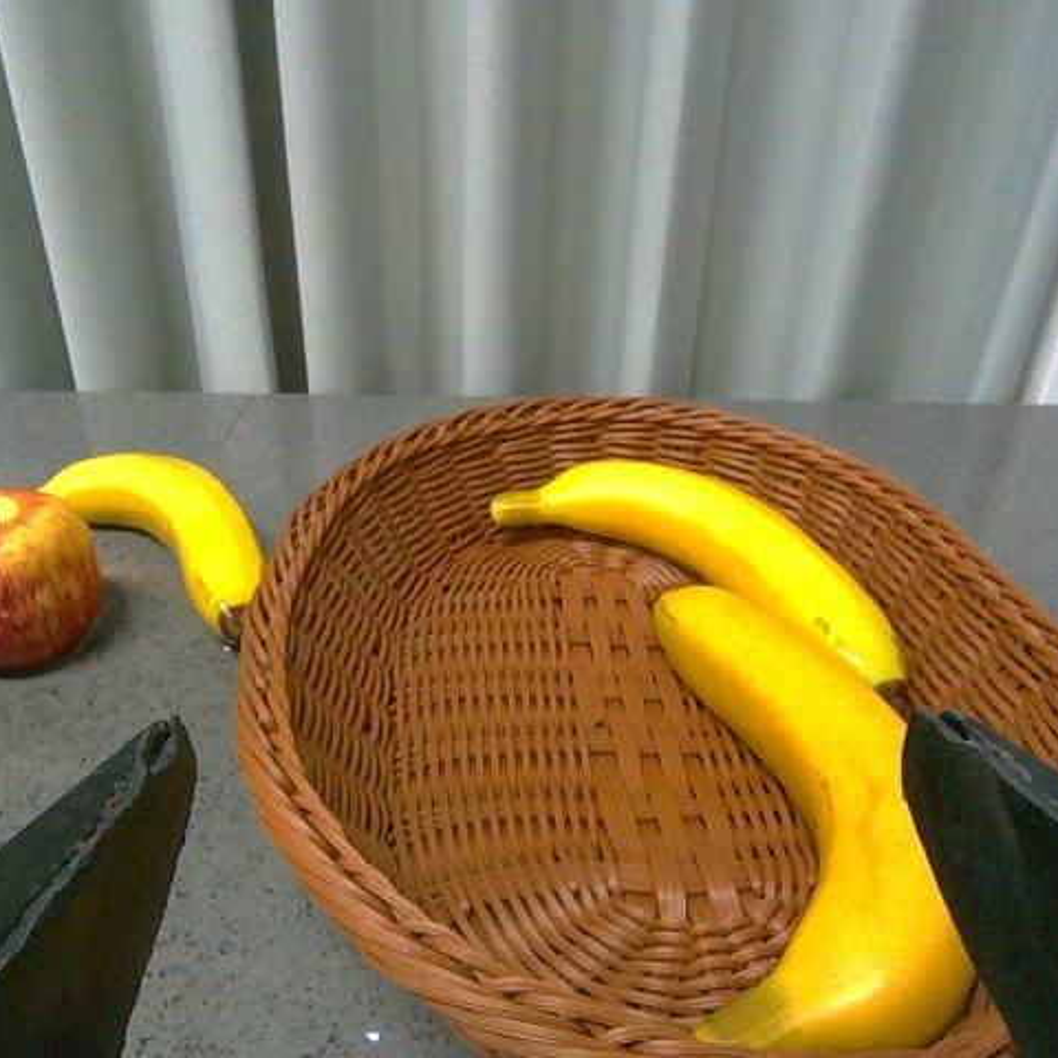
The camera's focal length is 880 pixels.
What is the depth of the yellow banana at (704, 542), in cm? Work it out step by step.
Actual span ≈ 15.9 cm
Edges: (554, 479), (889, 621)
Span in pixels = sqrt((889 - 554)^2 + (621 - 479)^2) = 364 px
Distance from the camera = focal length * actual span / span in pixels = 880 * 15.9 / 364 = 38.4 cm
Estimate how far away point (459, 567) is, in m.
0.406
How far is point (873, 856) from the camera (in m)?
0.217
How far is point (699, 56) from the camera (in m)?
0.536
